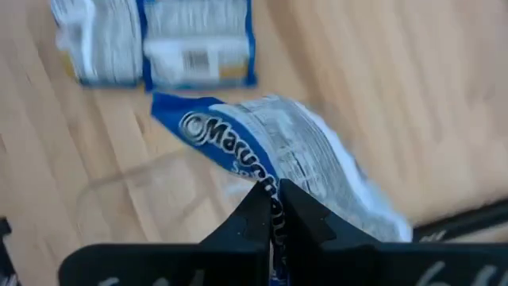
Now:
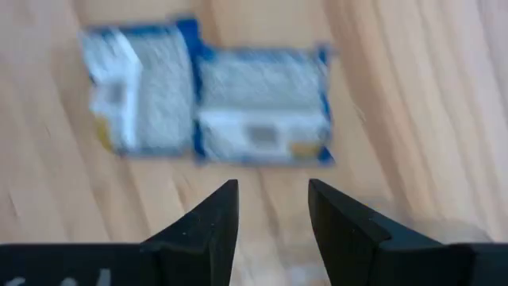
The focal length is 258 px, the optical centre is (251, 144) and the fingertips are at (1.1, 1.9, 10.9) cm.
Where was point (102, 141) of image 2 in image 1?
[70, 74]
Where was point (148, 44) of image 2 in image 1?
out of view
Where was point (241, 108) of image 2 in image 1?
[177, 39]
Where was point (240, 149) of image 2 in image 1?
[180, 76]
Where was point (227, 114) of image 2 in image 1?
[166, 45]
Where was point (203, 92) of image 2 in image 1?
[146, 28]
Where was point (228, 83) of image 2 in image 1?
[164, 18]
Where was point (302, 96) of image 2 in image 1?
[227, 26]
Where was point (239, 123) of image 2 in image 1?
[177, 52]
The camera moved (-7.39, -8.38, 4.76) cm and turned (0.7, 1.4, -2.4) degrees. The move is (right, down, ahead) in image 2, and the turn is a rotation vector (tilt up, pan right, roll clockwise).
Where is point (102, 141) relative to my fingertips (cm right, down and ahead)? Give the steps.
In image 1: (70, 74)
Lens distortion: small
Corrected for the turn = (70, 74) rotated by (-0.7, -1.4, 2.4) degrees = (64, 68)
Parallax in y = 68 − 141 = -73 px
Pixels from centre = 68 − 144 = -76 px
Depth = (focal length × move down − pixels from centre × move ahead) / parallax = (258 × (-8.38) − (-76) × 4.76) / (-73) = (-2162.04 − (-361.76)) / (-73) = -1800.28 / (-73) = 24.7 cm
Right of the camera ≈ -14.4 cm
Down from the camera ≈ -0.4 cm
Offset = (right, down, depth) − fingertips = (-14.4, -0.4, 24.7) − (1.1, 1.9, 10.9) = (-15.5, -2.3, 13.8) cm
Between the fingers? no
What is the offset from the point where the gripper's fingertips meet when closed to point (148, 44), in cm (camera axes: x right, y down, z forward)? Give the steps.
In image 1: out of view, so can't triangulate
Depth ≈ 23.7 cm
Right of the camera ≈ -9.6 cm
Down from the camera ≈ -9.3 cm
Offset = (right, down, depth) − fingertips = (-9.6, -9.3, 23.7) − (1.1, 1.9, 10.9) = (-10.7, -11.2, 12.8) cm
Between the fingers? no
